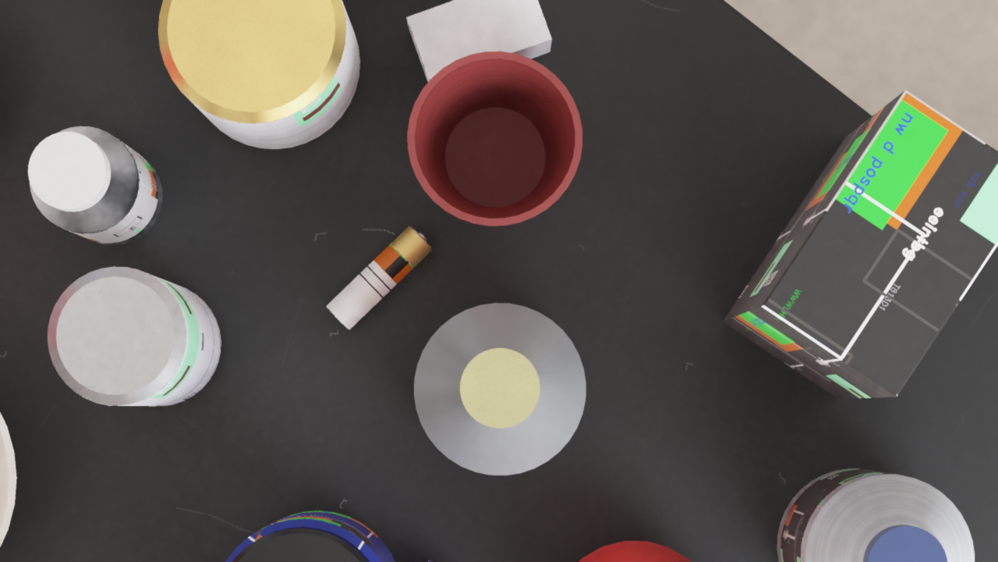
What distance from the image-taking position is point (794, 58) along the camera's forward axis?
1.136 meters

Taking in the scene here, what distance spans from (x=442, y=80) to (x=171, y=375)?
0.165 meters

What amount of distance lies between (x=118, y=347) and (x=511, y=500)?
21.1 cm

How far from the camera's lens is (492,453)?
39.85 inches

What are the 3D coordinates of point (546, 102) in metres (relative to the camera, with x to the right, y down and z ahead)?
(0.020, -0.074, 1.083)

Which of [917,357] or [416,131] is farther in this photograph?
[416,131]

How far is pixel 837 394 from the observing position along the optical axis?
3.637 ft

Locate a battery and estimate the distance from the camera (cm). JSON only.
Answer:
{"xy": [380, 277], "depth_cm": 111.7}

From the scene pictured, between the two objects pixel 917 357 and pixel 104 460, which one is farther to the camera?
pixel 104 460

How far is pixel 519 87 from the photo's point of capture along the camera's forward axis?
1.090 m

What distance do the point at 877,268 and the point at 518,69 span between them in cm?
18.5

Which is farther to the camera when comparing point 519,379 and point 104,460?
point 104,460

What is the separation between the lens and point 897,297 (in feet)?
3.158

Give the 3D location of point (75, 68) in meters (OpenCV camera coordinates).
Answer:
(-0.184, -0.092, 1.135)

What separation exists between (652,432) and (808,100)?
15.9 cm

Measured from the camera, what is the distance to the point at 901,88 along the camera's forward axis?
6.319 ft

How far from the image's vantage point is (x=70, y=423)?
1128 mm

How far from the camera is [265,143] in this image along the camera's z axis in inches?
43.49

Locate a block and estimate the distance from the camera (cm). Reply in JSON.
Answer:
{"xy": [478, 30], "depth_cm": 109.5}
